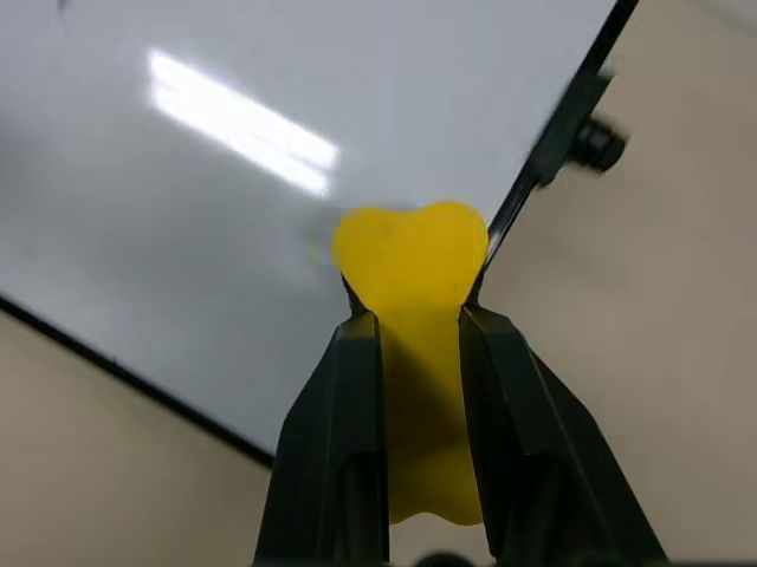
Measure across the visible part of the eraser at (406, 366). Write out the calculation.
Physical size ~ 6.2 cm
Edges: (403, 520), (410, 212)
Size in pixels = sqrt((410 - 403)**2 + (520 - 212)**2) = 308 px
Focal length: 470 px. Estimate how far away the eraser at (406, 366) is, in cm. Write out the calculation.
Depth = focal length * physical size / size in pixels = 470 * 6.2 / 308 = 9.5 cm
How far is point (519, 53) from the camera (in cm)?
12.9
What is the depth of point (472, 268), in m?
0.097
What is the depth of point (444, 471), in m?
0.090
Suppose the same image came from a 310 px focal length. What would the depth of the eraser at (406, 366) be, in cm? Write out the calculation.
Depth = focal length * physical size / size in pixels = 310 * 6.2 / 308 = 6.2 cm
